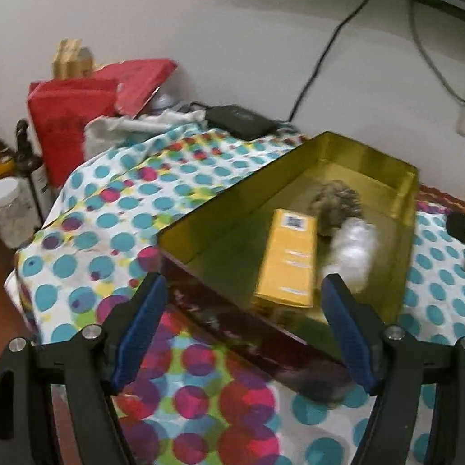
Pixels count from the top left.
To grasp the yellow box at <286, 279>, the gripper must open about 33 millimeters.
